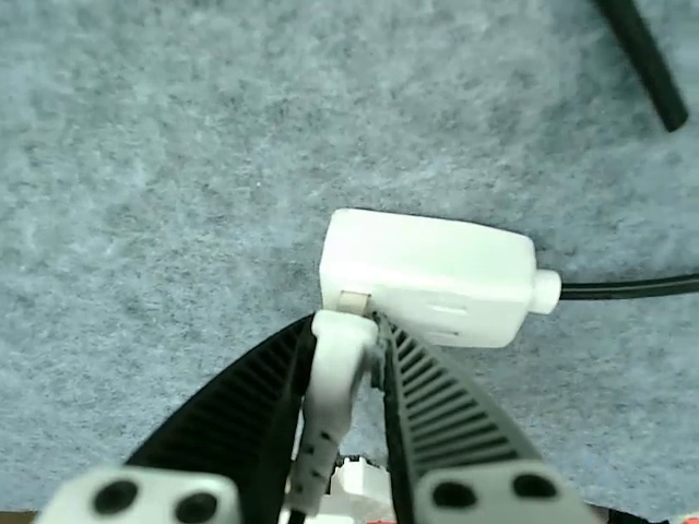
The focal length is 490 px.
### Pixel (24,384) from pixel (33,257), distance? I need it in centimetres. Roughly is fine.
Straight line: 9cm.

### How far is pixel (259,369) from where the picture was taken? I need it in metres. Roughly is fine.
Close to 0.11m.

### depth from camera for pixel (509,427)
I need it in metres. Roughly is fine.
About 0.09m from the camera.

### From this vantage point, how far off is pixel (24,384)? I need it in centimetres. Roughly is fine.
Somewhere near 20cm.

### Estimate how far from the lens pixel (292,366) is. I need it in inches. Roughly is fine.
Roughly 4in.

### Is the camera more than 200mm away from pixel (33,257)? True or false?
false

